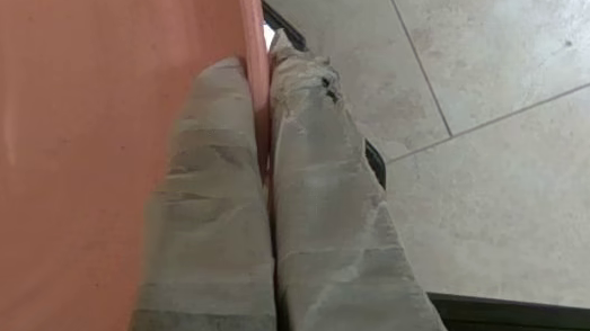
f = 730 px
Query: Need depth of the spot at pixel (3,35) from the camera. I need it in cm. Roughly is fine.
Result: Approx. 16 centimeters.
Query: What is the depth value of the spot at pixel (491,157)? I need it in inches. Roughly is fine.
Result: Approx. 39 inches.
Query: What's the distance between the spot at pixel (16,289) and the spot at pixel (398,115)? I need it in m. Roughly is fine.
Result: Approx. 0.85 meters.
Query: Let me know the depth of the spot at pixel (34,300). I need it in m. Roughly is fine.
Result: Approx. 0.18 meters.
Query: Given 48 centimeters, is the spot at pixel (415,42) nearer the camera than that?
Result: Nope.
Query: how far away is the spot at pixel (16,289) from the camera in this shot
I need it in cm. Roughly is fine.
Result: Approx. 18 centimeters.
